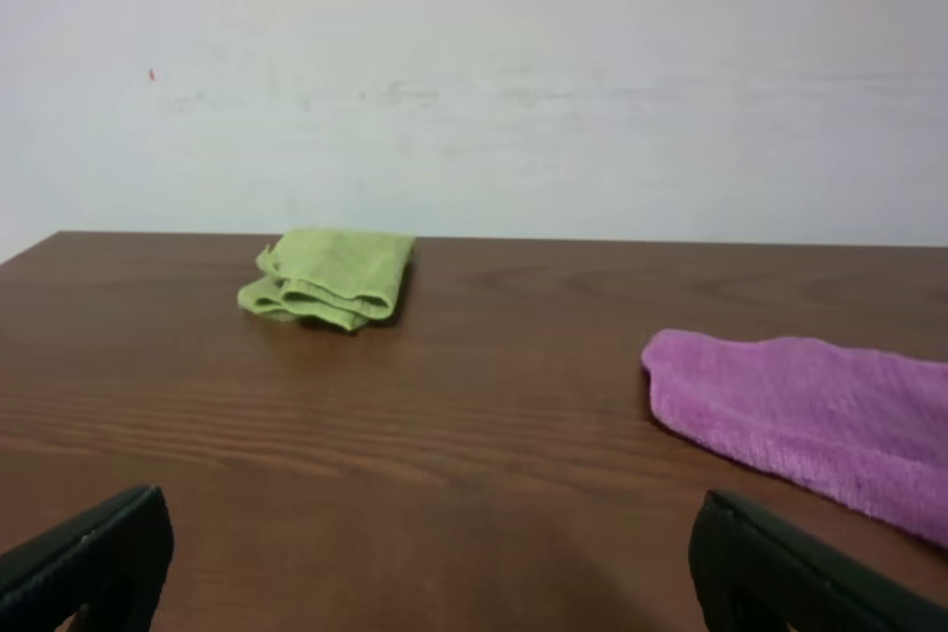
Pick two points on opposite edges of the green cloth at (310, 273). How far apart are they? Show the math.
Physical size: about 12.4 cm
Edges: (259, 266), (400, 286)
Size in pixels = sqrt((400 - 259)^2 + (286 - 266)^2) = 142 px
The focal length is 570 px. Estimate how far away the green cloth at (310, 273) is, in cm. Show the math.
Distance from the camera = focal length * physical size / size in pixels = 570 * 12.4 / 142 = 49.8 cm
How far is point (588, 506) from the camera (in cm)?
30.6
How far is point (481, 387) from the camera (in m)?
0.399
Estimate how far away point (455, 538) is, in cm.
29.4
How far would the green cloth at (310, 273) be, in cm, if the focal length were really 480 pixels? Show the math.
Distance from the camera = focal length * physical size / size in pixels = 480 * 12.4 / 142 = 41.9 cm
